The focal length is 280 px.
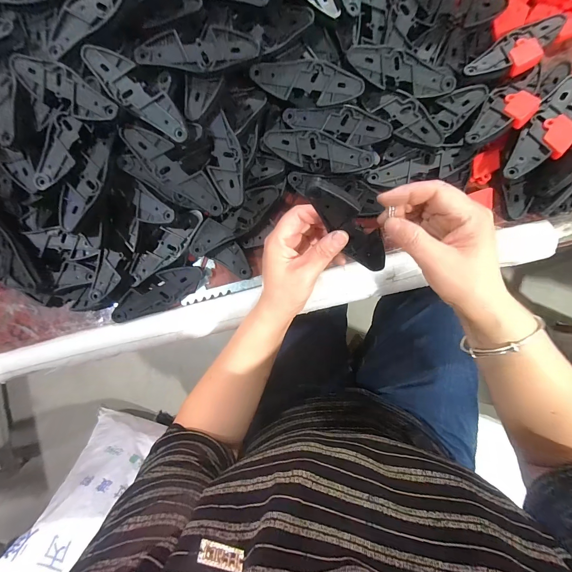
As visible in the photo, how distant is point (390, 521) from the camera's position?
0.663 feet

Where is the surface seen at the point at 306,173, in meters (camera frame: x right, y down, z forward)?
(0.025, -0.137, 0.344)

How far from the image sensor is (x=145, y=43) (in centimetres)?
28.7

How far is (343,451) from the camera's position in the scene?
23.2 cm

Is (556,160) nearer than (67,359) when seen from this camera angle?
Yes

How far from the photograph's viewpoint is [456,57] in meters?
0.33

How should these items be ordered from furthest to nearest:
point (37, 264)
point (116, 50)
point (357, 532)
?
point (37, 264) > point (116, 50) > point (357, 532)

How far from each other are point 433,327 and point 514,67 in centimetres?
34.6

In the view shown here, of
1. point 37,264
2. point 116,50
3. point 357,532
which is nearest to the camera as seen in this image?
point 357,532

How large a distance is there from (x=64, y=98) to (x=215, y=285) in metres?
0.24

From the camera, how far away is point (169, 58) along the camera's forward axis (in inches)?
11.44

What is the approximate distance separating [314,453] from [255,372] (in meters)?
0.12

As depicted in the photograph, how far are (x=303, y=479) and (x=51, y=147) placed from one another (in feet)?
1.29

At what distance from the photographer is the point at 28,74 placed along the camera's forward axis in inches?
11.28

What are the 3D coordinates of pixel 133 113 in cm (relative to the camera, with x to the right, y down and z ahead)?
(-15.8, -18.0, 29.4)

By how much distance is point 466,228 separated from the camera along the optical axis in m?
0.22

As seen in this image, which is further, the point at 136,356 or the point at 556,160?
the point at 136,356

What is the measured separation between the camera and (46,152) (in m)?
0.29

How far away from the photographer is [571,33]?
0.34m

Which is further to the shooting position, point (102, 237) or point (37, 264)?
point (37, 264)

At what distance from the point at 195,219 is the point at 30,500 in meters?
1.59

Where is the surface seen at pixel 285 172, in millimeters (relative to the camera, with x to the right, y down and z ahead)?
(0, -138, 343)

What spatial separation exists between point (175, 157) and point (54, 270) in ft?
0.71
